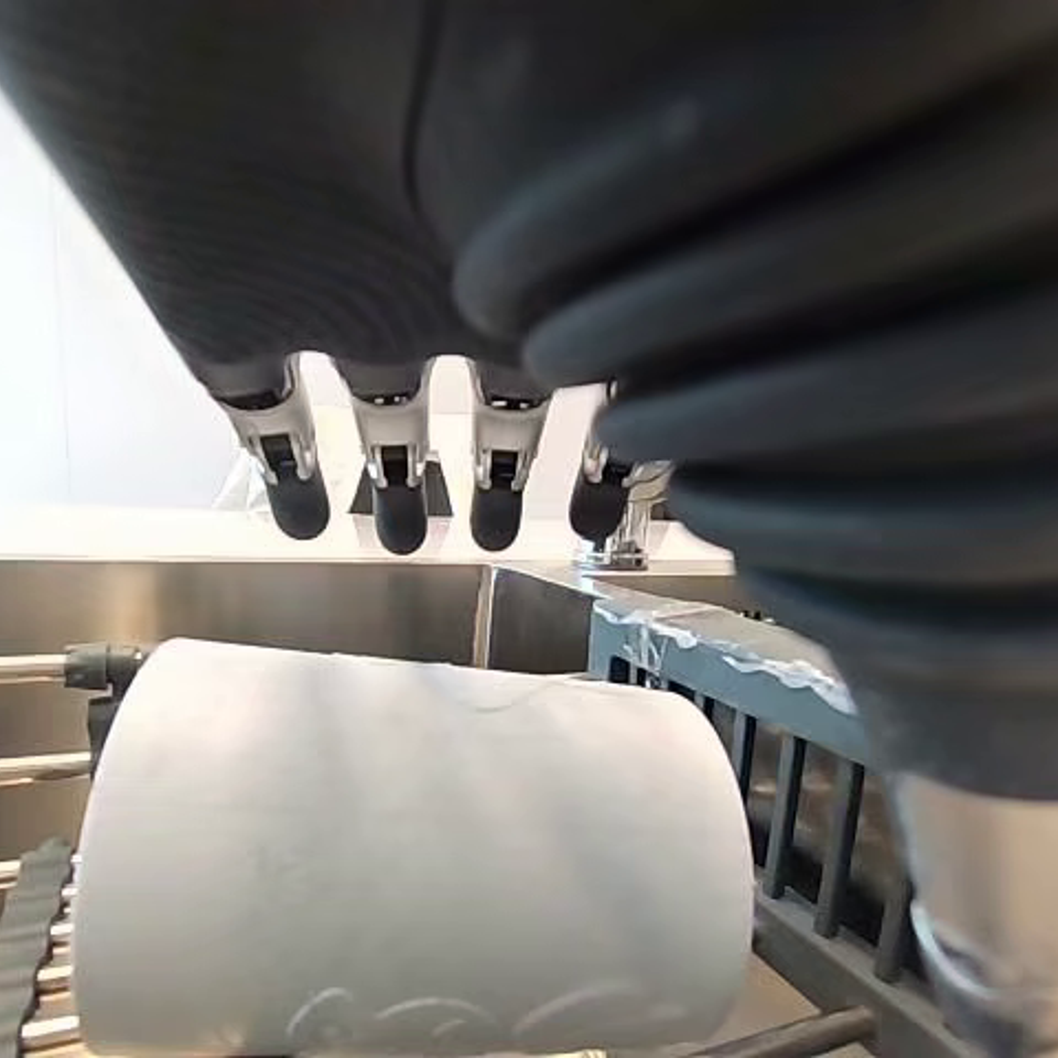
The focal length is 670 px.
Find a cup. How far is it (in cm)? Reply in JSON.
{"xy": [413, 860], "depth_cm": 9.1}
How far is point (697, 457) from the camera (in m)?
0.07
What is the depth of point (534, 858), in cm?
9.4
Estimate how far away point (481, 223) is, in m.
0.06
